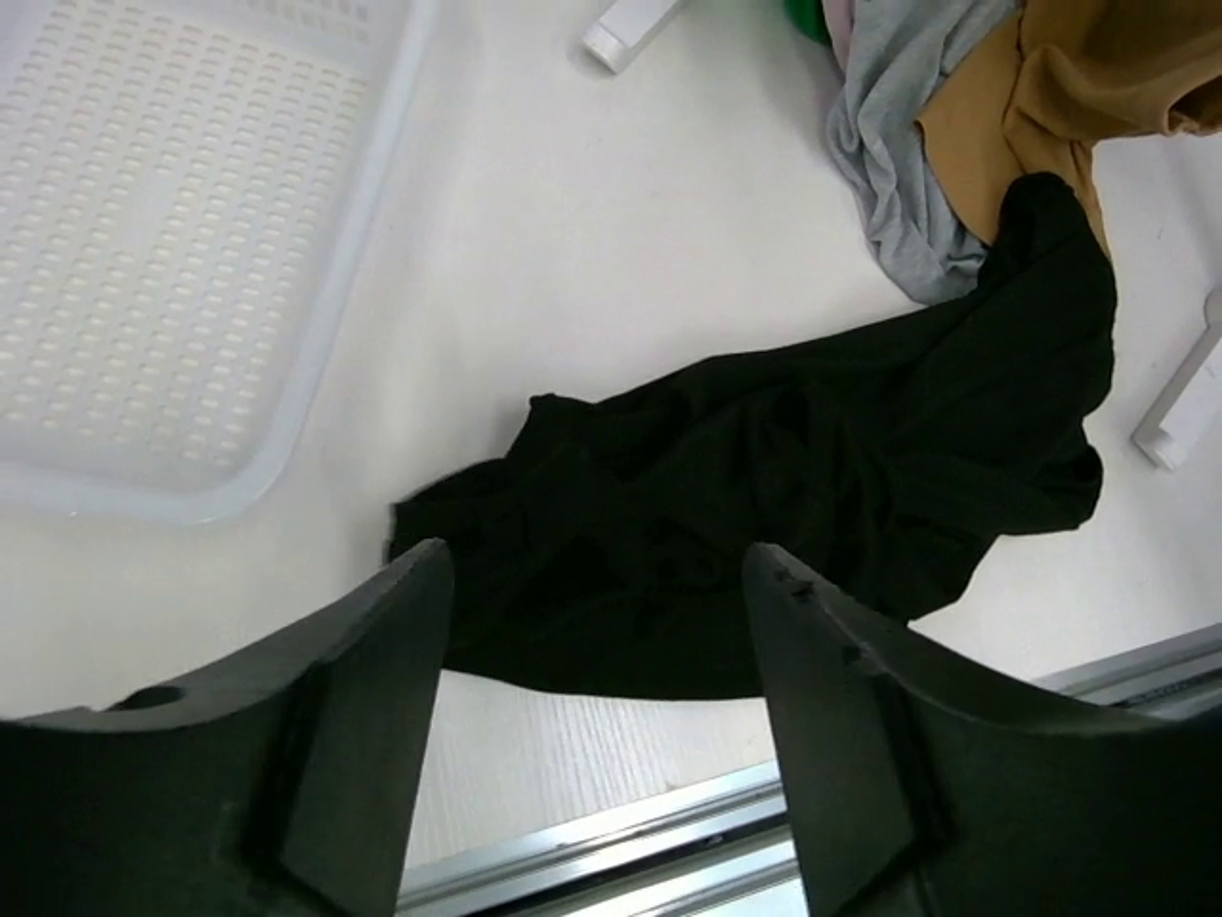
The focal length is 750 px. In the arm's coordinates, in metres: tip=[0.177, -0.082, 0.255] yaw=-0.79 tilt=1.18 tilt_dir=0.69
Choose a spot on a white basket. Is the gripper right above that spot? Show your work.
White basket: pixel (197, 148)
Going straight down, the gripper lands at: (493, 644)
Error right in the picture ≈ -0.182 m
Error up in the picture ≈ 0.265 m
Picture right, in the arm's axes = (cos(yaw), sin(yaw)) = (cos(-0.79), sin(-0.79)) = (0.704, -0.710)
Picture up, in the arm's axes = (-sin(yaw), cos(yaw)) = (0.710, 0.704)
Move = error right × picture right + error up × picture up = -0.182 × (0.704, -0.710) + 0.265 × (0.710, 0.704) = (0.060, 0.316) m
New position = tip + move = (0.177, -0.082) + (0.060, 0.316) = (0.237, 0.234) m
Length of the move = √(0.060² + 0.316²) = 0.322 m
Lined up (within 0.02 m)? 0.322 ≥ 0.02, so no
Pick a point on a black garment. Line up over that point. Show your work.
Black garment: pixel (884, 447)
Going straight down, the gripper lands at: (493, 644)
Error right in the picture ≈ 0.223 m
Error up in the picture ≈ 0.120 m
Picture right, in the arm's axes = (cos(yaw), sin(yaw)) = (cos(-0.79), sin(-0.79)) = (0.704, -0.710)
Picture up, in the arm's axes = (-sin(yaw), cos(yaw)) = (0.710, 0.704)
Move = error right × picture right + error up × picture up = 0.223 × (0.704, -0.710) + 0.120 × (0.710, 0.704) = (0.242, -0.074) m
New position = tip + move = (0.177, -0.082) + (0.242, -0.074) = (0.419, -0.156) m
Length of the move = √(0.242² + (-0.074)²) = 0.253 m
Already lined up (within 0.02 m)? 0.253 ≥ 0.02, so no
